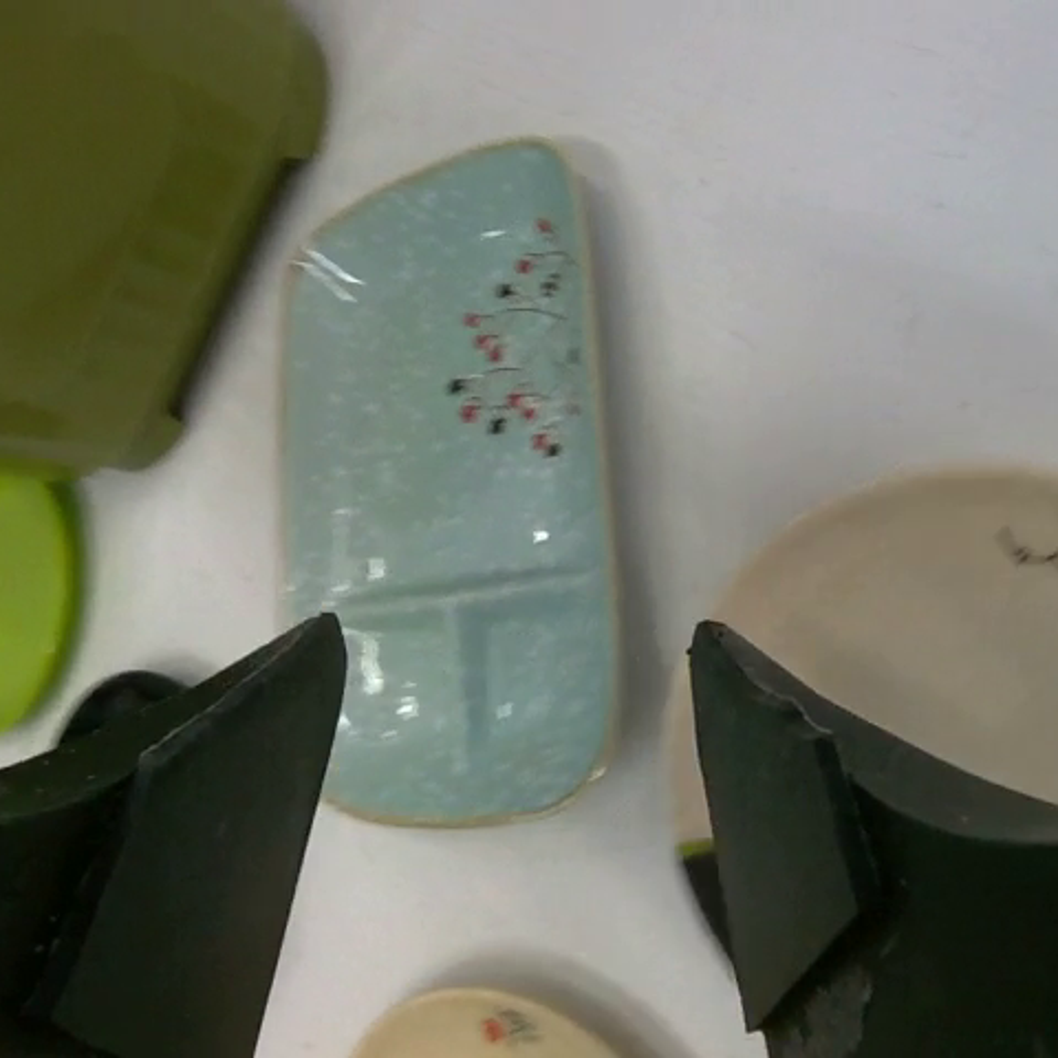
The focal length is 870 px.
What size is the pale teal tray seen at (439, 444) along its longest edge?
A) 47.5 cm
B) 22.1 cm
B
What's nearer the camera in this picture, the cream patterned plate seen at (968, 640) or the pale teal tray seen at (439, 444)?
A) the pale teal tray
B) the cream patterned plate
B
